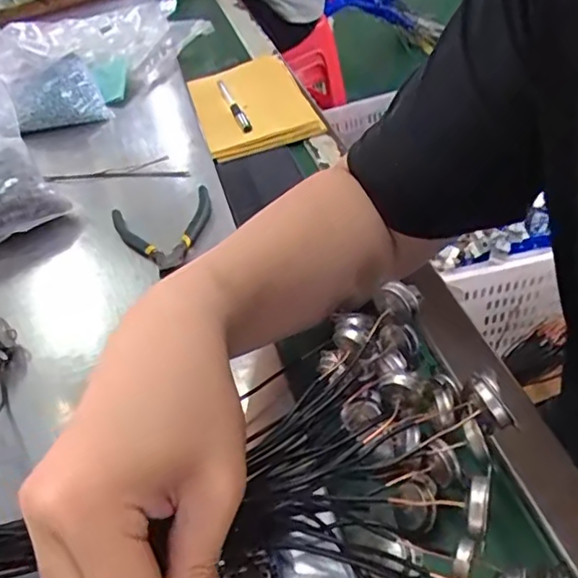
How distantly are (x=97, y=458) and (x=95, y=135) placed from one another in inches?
23.93

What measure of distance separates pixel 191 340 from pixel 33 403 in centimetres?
23.2

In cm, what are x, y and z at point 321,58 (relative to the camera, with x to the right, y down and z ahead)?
(9.6, -68.7, 172.0)

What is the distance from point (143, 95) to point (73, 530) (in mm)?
683

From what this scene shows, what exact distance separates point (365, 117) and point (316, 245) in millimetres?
1507

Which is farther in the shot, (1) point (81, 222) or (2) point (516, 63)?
(1) point (81, 222)

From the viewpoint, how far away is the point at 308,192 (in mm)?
401

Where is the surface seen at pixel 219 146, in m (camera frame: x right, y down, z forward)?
(-0.077, -0.157, 0.633)

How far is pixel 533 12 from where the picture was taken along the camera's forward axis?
0.902 feet

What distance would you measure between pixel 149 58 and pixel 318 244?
1.856ft

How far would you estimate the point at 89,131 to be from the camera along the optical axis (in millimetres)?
711

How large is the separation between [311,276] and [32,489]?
0.640 feet

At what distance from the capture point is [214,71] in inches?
32.04

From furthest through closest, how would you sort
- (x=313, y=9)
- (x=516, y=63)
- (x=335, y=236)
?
(x=313, y=9) > (x=335, y=236) > (x=516, y=63)

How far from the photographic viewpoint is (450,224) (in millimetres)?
380

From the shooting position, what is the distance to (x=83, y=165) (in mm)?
746

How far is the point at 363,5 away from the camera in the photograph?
255.9cm

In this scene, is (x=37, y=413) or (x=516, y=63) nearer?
(x=516, y=63)

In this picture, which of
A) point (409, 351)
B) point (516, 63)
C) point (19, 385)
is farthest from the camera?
point (19, 385)

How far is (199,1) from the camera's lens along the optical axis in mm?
1067

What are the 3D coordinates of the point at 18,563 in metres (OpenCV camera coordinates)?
(-0.131, 0.133, 0.279)

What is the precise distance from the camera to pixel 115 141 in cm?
74.8

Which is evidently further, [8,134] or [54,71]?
[54,71]
